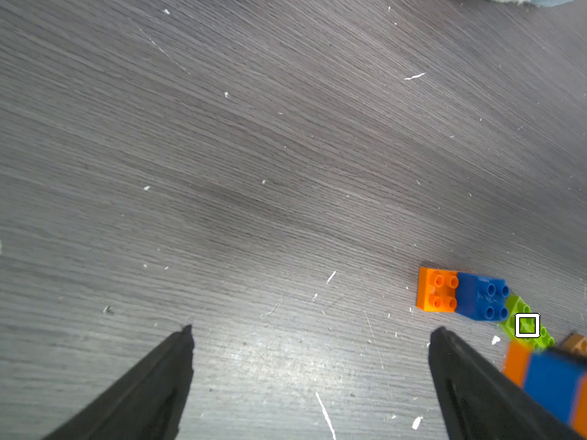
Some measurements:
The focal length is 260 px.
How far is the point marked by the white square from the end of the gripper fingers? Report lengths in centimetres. around 26.6 centimeters
